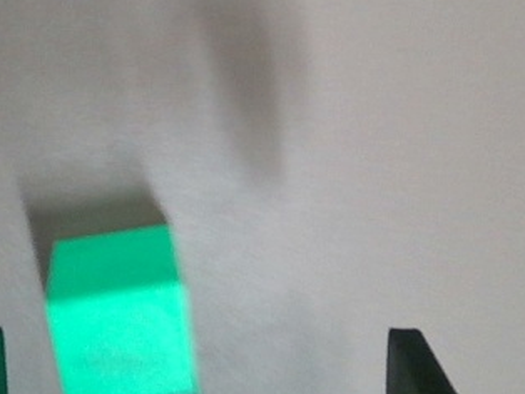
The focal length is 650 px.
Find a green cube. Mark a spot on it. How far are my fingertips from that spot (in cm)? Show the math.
Where the fingertips would meet: at (198, 370), depth ~ 16.4 cm
Green cube: at (117, 294), depth ~ 15.1 cm
Forward = object depth - fingertip depth = 15.1 - 16.4 = -1.3 cm
Right of the fingertips ~ -1.8 cm
Down from the fingertips ~ -2.3 cm
Straight-line distance = sqrt(forward**2 + right**2 + down**2) = sqrt((-1.3)**2 + (-1.8)**2 + (-2.3)**2) = 3.2 cm
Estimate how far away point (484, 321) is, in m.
0.235
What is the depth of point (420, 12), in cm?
19.9
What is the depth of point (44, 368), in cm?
20.1
